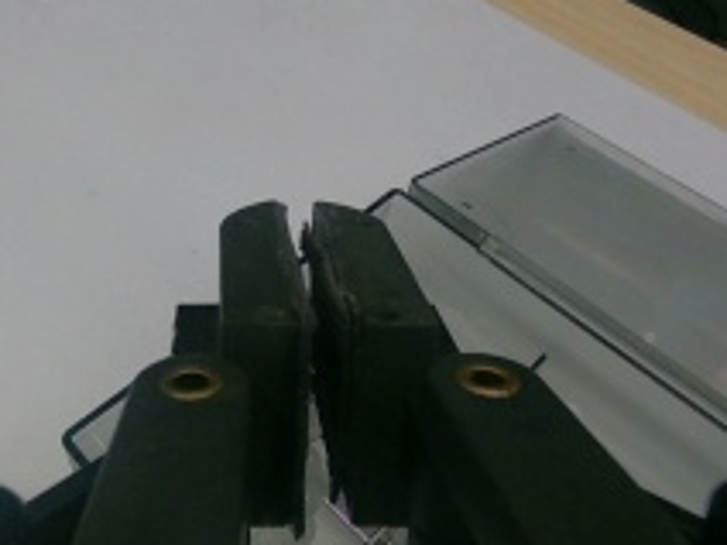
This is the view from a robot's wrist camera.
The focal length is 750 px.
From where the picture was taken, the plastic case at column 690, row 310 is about 28.1 cm away.
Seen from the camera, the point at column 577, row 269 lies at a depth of 28.2 cm.
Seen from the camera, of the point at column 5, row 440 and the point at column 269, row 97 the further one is the point at column 269, row 97.
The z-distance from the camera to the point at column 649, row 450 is 23.4 cm.
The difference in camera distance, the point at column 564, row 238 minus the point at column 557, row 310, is 7.2 cm.
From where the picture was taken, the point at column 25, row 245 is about 24.6 cm away.
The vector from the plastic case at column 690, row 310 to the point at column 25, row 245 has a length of 23.2 cm.
